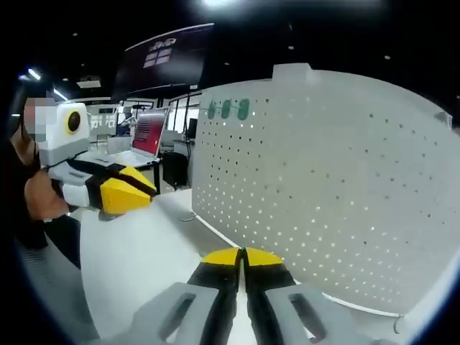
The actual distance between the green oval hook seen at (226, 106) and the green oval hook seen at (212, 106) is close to 5.3 cm.
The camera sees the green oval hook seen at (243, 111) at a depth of 28.6 cm.
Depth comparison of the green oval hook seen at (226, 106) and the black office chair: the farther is the black office chair.
